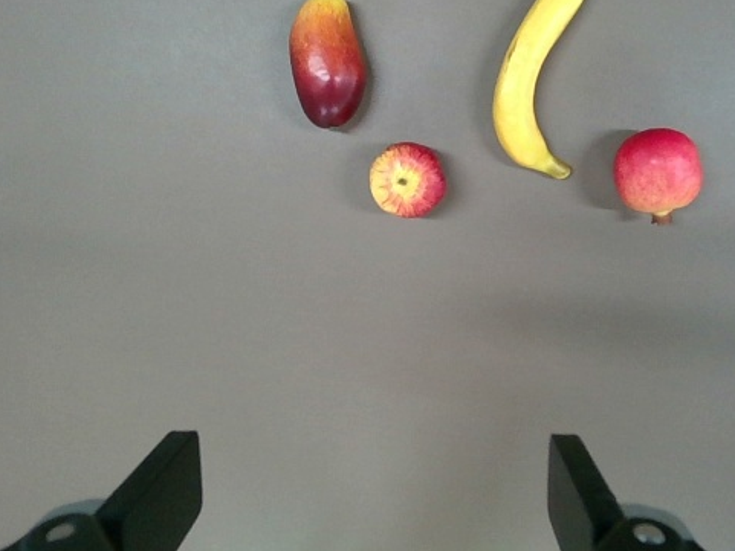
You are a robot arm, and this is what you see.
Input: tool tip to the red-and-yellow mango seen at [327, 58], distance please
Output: 433 millimetres
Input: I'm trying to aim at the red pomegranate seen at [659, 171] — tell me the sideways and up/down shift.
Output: right: 223 millimetres, up: 92 millimetres
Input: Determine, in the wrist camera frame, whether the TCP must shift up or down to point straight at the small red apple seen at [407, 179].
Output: up
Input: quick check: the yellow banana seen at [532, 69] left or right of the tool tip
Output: right
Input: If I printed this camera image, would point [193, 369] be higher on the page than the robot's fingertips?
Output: yes
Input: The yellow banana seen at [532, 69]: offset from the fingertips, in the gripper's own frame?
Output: right: 119 millimetres, up: 184 millimetres, forward: 386 millimetres
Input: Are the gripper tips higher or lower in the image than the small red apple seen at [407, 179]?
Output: lower
